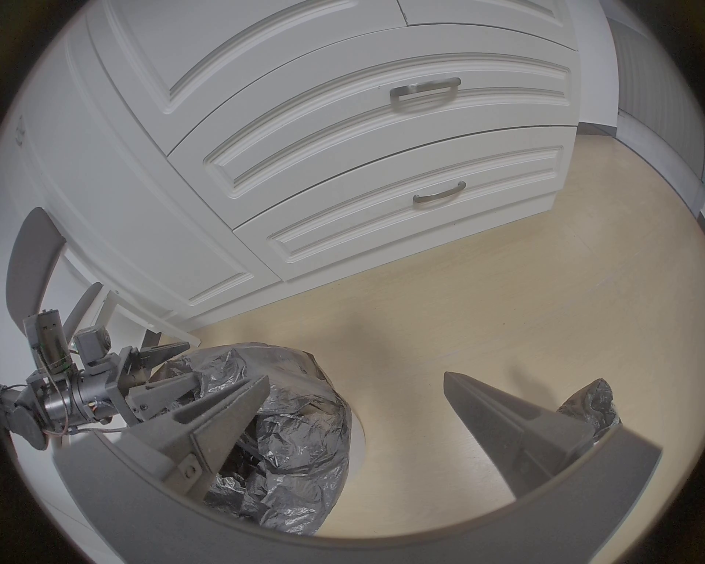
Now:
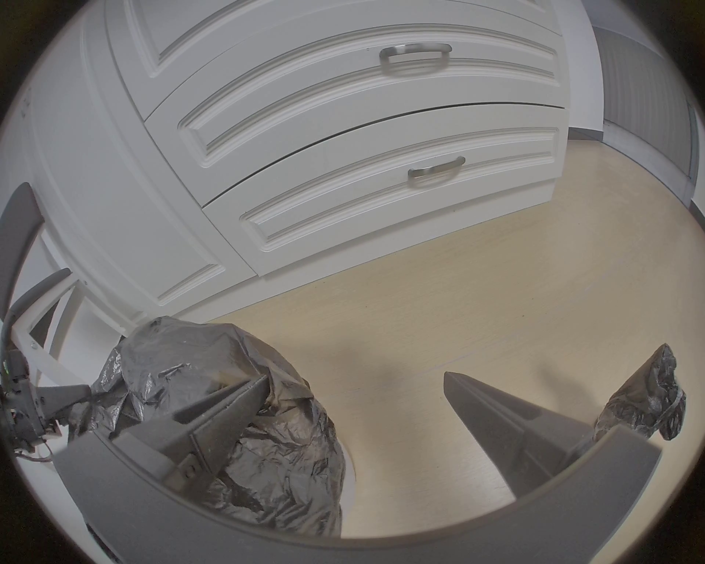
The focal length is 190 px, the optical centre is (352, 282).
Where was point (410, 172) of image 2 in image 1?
[415, 198]
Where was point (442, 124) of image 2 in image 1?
[447, 154]
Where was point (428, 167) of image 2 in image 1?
[432, 194]
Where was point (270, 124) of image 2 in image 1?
[291, 162]
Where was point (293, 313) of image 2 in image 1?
[313, 311]
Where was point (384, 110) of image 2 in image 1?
[393, 146]
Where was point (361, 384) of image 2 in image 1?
[370, 371]
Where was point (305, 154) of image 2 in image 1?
[323, 187]
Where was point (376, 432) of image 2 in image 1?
[381, 408]
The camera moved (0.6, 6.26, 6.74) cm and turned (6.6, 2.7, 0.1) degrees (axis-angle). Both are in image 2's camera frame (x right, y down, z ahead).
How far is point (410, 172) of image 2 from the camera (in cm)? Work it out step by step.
Match in image 1: (415, 198)
Lens distortion: too large to triangulate
Estimated depth ≈ 27.7 cm
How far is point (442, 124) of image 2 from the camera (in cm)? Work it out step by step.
Match in image 1: (447, 154)
Lens distortion: too large to triangulate
Estimated depth ≈ 22.6 cm
